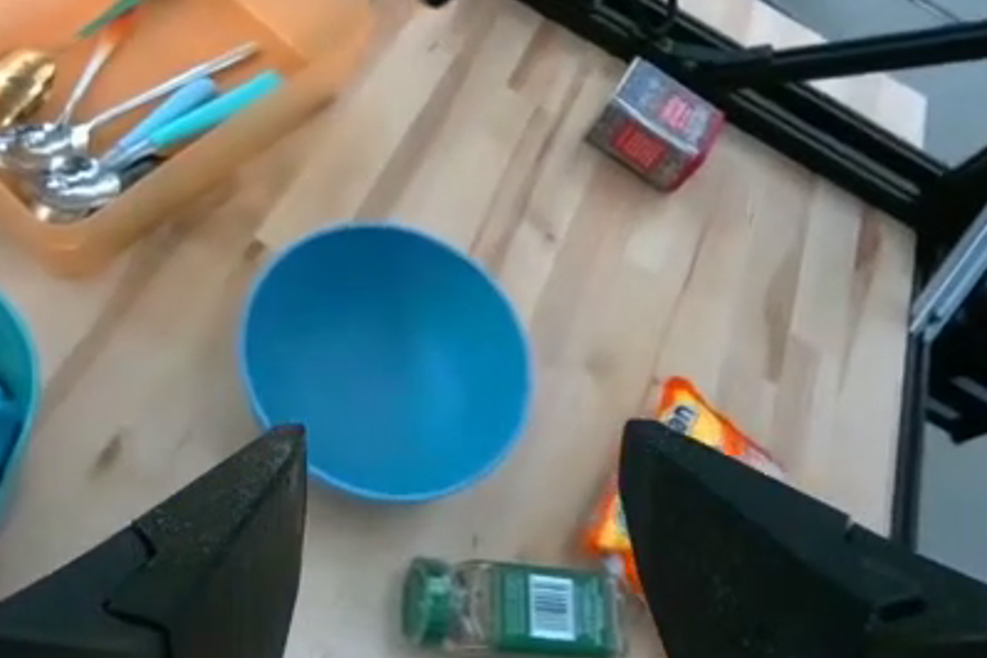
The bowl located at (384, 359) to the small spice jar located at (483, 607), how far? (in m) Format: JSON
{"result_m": 0.148}
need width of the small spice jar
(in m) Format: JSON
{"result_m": 0.041}
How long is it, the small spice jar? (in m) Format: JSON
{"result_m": 0.110}
